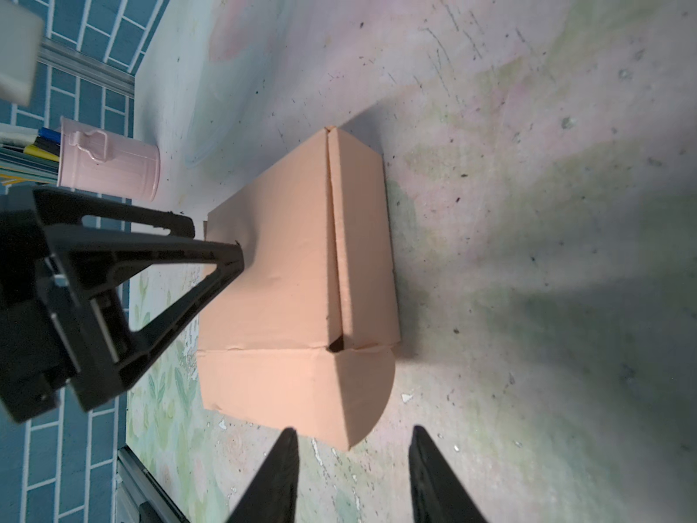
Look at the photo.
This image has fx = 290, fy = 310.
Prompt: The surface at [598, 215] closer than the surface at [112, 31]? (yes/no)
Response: Yes.

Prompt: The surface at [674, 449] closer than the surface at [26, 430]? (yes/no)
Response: Yes.

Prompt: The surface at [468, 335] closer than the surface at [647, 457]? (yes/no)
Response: No.

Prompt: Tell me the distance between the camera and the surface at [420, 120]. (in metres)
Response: 0.164m.

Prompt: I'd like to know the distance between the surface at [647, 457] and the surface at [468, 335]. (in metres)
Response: 0.066m.

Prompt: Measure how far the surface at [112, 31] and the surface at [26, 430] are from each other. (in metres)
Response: 0.694m.

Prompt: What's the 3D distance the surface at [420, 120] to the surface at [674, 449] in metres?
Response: 0.159m.

